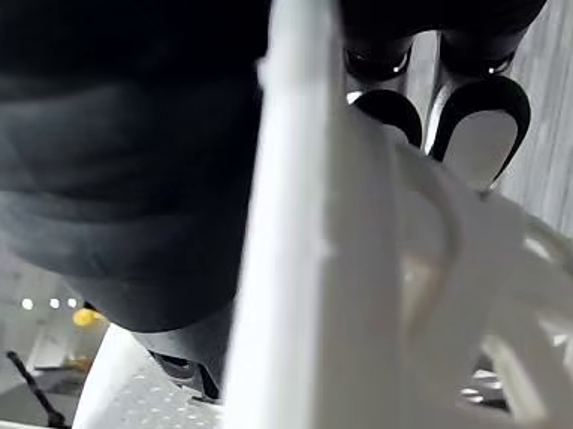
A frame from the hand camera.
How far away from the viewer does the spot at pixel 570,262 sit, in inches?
The spot at pixel 570,262 sits about 2.6 inches away.
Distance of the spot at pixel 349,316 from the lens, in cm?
Maybe 4.2 centimeters.
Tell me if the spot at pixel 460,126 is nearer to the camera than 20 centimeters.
Yes.
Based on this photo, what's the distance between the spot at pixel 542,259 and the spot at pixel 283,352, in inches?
roughly 1.7 inches
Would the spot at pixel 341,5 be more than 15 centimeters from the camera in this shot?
No.
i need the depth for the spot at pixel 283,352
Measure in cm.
About 3.8 centimeters from the camera.
